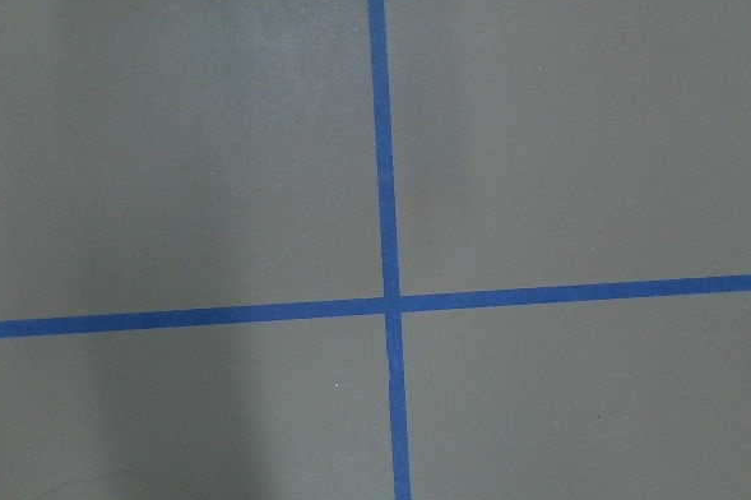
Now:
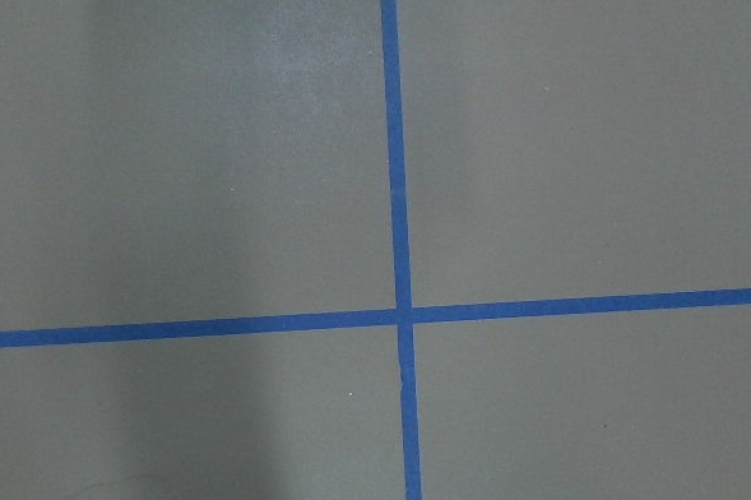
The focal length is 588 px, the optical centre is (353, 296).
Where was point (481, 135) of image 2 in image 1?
[471, 117]
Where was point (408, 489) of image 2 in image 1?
[397, 482]
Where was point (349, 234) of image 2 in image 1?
[335, 219]
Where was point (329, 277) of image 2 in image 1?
[314, 264]
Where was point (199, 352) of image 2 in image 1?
[179, 343]
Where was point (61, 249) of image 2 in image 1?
[34, 236]
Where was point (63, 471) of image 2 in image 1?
[39, 467]
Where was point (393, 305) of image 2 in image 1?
[380, 293]
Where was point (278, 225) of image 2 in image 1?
[261, 210]
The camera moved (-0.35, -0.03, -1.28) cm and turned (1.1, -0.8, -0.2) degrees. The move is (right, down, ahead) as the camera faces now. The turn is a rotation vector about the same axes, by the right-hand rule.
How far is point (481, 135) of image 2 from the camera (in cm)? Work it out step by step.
Match in image 1: (471, 117)
Lens distortion: small
Corrected for the turn = (471, 117) rotated by (-1.1, 0.8, 0.2) degrees = (479, 129)
Shift in y = 129 − 135 = -6 px, too small to triangulate
Estimated depth ≈ 37.1 cm
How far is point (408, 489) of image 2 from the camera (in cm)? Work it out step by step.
Match in image 1: (397, 482)
Lens distortion: small
Corrected for the turn = (397, 482) rotated by (-1.1, 0.8, 0.2) degrees = (405, 495)
Shift in y = 495 − 489 = 6 px, too small to triangulate
Estimated depth ≈ 37.2 cm
